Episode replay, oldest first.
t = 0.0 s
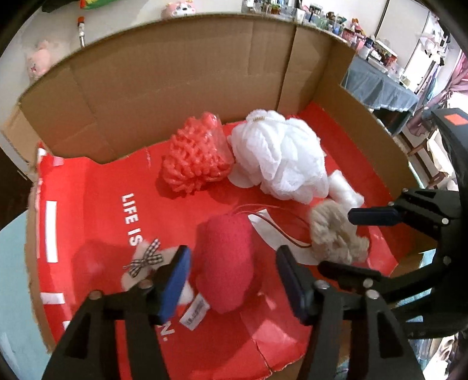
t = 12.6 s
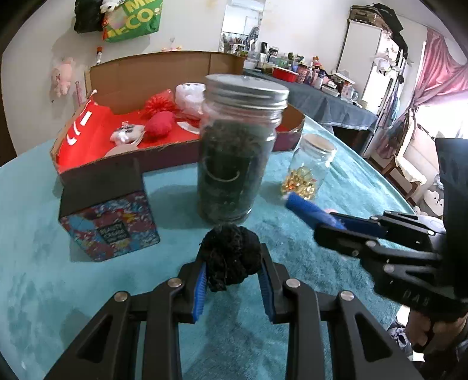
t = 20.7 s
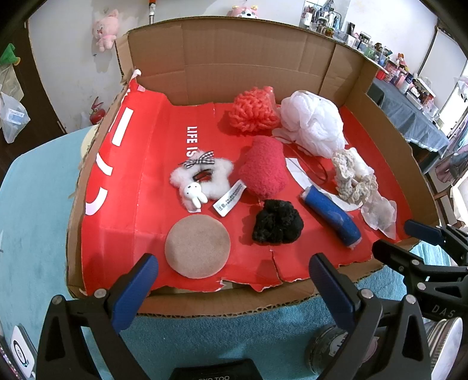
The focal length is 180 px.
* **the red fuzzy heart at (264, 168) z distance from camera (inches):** 6.1
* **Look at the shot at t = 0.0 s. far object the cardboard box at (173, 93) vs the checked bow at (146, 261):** cardboard box
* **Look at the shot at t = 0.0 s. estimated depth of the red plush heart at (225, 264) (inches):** 4.3
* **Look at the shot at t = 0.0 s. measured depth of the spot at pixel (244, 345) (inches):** 4.2
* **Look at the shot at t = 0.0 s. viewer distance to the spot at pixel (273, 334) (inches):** 4.4
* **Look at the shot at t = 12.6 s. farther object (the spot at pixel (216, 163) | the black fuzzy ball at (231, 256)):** spot at pixel (216, 163)
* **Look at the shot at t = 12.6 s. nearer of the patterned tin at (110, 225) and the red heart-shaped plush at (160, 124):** patterned tin
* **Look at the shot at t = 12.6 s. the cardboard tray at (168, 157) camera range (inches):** 8.2
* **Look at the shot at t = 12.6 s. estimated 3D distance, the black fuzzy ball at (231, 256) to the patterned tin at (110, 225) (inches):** 3.4
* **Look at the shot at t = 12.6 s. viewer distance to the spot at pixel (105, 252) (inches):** 4.7
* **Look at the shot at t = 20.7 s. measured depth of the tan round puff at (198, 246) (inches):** 5.5
